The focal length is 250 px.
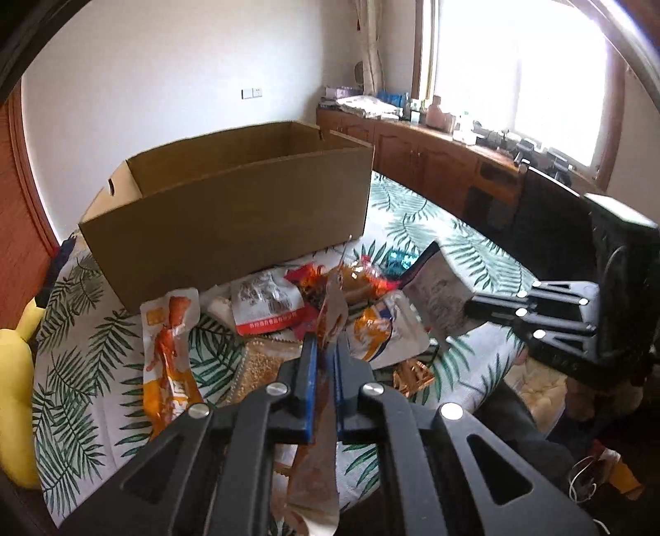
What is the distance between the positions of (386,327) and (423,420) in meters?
0.135

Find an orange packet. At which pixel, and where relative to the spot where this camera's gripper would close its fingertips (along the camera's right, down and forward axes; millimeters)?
(168, 355), offset (-131, 32, 41)

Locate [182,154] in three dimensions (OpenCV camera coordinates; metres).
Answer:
(-0.236, -0.194, 0.331)

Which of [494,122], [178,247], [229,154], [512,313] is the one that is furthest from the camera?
[494,122]

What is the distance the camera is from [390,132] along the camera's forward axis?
4.676ft

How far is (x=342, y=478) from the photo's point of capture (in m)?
0.127

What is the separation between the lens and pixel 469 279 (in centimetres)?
27.9

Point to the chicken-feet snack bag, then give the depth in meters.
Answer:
(317, 461), 0.090 meters

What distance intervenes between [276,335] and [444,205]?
139.2cm

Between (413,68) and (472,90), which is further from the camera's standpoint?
(413,68)

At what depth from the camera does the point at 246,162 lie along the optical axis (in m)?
0.398

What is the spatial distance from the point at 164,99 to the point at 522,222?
7.381 ft

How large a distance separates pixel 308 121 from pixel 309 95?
0.856ft

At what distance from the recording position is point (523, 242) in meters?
0.722

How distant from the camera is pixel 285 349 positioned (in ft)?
0.608

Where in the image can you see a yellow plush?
(12, 387)

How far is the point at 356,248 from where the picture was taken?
316 mm

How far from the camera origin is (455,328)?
188 mm

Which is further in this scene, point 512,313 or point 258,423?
point 512,313

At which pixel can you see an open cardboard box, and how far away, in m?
[231, 215], 0.213 m

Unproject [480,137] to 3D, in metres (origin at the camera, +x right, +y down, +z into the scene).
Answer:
(0.911, -0.814, 1.141)
